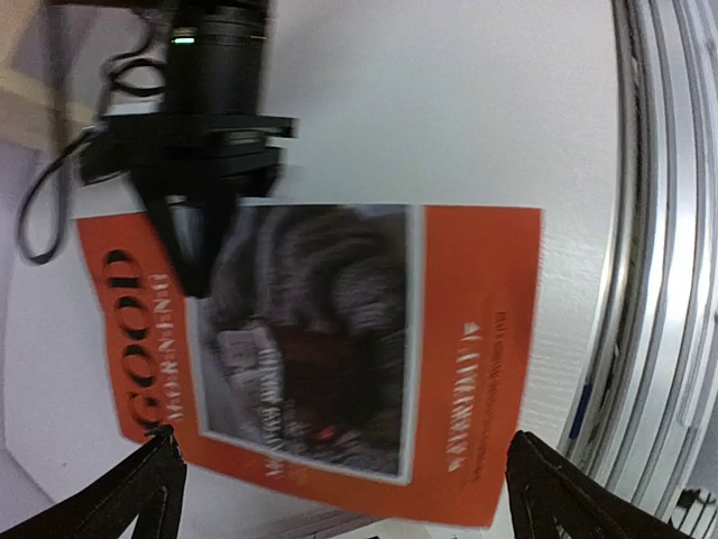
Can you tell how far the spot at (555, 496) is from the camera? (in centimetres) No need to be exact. Approximately 7 centimetres
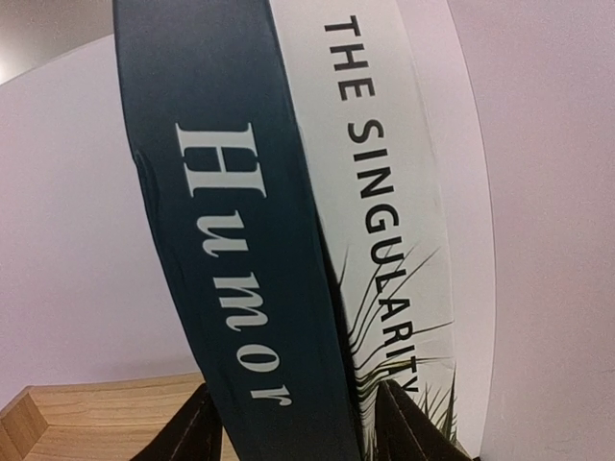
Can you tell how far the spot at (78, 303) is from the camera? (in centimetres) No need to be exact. Approximately 42 centimetres
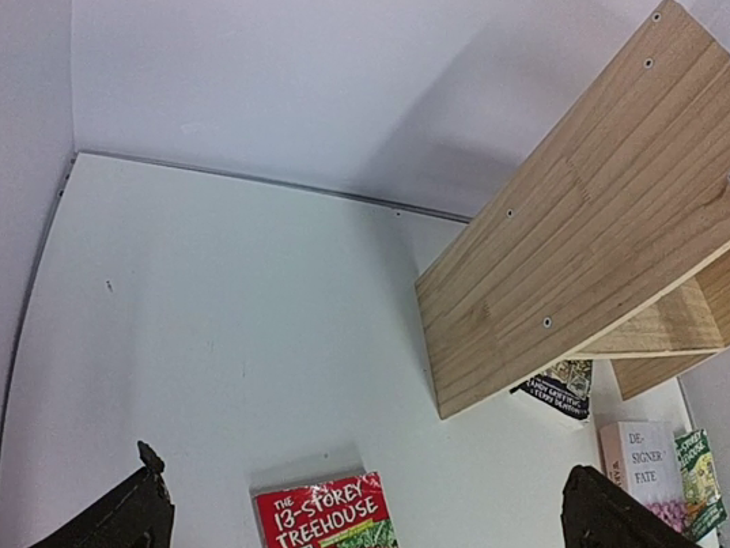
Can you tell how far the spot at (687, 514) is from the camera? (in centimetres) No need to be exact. Approximately 56 centimetres
